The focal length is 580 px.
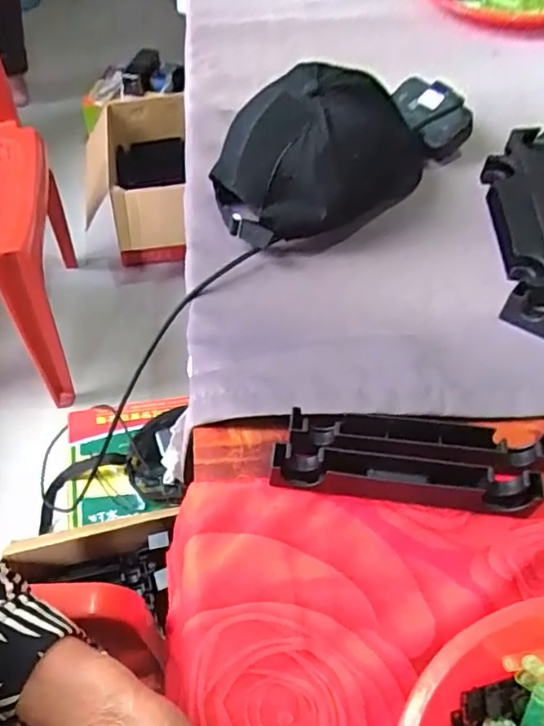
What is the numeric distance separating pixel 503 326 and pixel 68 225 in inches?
46.06

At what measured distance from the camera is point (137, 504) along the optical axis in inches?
35.66

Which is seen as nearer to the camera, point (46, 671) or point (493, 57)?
point (46, 671)

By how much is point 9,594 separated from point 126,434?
27.98 inches

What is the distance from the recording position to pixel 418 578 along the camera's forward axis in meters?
0.417

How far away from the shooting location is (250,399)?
1.664 ft

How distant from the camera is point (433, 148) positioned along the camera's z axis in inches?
29.97

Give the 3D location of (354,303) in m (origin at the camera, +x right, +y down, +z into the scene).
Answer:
(0.073, -0.044, 0.599)

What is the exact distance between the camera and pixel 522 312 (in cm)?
58.4

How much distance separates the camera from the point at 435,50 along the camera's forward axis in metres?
0.979

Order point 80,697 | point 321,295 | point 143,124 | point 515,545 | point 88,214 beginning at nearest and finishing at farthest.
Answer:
point 80,697 < point 515,545 < point 321,295 < point 88,214 < point 143,124

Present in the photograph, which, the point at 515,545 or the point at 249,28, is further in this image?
the point at 249,28

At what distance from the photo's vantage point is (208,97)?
88.3 cm

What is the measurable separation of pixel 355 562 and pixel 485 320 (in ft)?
0.912

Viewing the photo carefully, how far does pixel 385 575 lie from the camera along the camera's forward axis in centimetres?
41.8

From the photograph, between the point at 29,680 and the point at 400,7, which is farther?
the point at 400,7

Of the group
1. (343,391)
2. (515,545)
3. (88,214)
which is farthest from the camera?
(88,214)

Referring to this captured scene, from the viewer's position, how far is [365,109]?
0.625 m

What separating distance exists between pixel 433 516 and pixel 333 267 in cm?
29.0

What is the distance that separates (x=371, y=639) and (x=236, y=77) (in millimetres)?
786

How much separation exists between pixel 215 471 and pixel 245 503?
0.041 metres

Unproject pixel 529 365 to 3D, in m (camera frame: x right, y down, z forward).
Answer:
(0.219, 0.016, 0.563)

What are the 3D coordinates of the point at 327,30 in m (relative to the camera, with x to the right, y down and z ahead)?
(0.063, -0.436, 1.001)
